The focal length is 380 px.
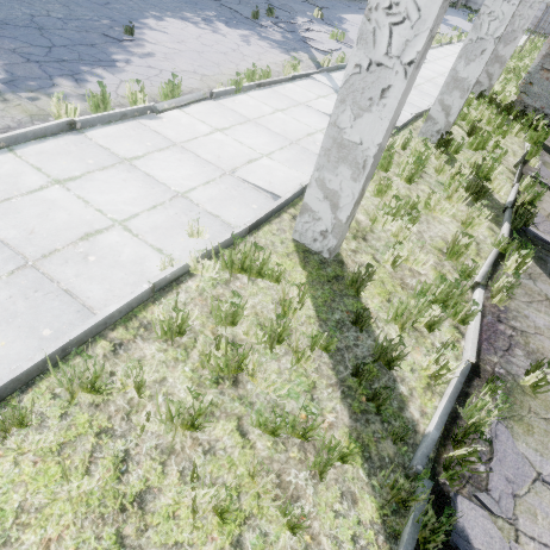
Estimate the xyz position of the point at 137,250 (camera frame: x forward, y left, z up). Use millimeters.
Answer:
(4183, 1478, 260)

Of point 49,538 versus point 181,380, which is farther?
point 181,380

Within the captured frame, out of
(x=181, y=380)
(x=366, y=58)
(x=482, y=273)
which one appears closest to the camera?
(x=181, y=380)

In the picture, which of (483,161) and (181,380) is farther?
(483,161)

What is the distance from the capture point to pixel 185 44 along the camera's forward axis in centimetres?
995

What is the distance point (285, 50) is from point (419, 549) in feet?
42.7

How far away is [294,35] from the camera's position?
46.0ft

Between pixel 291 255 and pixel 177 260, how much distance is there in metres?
1.43

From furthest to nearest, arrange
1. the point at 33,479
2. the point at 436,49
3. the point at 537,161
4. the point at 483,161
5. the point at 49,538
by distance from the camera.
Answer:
the point at 436,49 > the point at 537,161 > the point at 483,161 > the point at 33,479 > the point at 49,538

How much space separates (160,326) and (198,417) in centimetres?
91

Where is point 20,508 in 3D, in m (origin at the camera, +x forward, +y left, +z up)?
(2.36, 1.54, -1.42)

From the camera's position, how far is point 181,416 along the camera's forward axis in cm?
288

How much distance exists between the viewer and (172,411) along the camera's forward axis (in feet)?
9.81

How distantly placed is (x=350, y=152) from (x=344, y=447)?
286 centimetres

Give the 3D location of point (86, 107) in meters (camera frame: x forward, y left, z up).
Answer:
(6.13, 2.94, 2.61)

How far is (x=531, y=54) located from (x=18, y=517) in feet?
130

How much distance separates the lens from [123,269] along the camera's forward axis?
3.94 m

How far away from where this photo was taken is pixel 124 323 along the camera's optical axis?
348cm

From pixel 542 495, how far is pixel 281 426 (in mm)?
2373

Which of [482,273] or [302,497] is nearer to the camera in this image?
[302,497]

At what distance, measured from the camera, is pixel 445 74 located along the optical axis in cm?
1574

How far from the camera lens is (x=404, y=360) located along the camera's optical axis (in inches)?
140

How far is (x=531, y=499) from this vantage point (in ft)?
10.2
